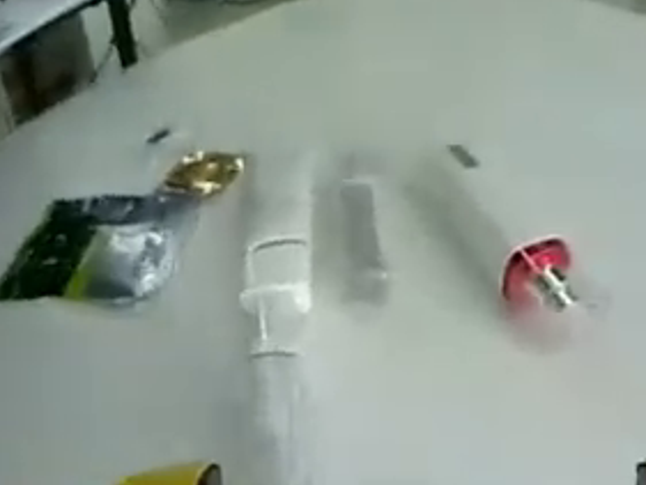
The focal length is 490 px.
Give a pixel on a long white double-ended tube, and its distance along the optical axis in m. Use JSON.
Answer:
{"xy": [279, 359], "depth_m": 0.225}

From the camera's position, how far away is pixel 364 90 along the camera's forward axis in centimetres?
49.4

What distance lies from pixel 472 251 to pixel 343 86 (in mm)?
279

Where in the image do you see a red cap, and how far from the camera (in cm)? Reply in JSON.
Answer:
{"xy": [523, 281], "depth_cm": 24.9}

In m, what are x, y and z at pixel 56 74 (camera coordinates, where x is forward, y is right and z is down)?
(1.824, -1.202, -0.719)

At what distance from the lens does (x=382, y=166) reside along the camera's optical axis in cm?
38.3

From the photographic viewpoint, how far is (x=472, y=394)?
0.747ft

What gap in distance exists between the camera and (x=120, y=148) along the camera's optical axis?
1.497 feet

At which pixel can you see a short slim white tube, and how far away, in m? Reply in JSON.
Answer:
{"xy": [364, 235], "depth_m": 0.282}

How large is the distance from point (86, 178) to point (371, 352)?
0.325 metres

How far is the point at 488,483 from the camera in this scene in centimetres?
19.1

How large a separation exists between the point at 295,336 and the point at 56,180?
13.00 inches

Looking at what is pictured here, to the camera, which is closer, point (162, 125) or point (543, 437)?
point (543, 437)

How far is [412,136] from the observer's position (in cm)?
41.5

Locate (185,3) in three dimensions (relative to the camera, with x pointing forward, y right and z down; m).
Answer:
(3.745, -1.273, -2.026)

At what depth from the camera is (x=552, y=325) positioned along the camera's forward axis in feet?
0.826

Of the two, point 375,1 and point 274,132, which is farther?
point 375,1

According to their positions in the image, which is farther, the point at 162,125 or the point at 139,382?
the point at 162,125

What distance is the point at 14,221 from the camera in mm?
388

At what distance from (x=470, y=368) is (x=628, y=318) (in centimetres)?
10.7
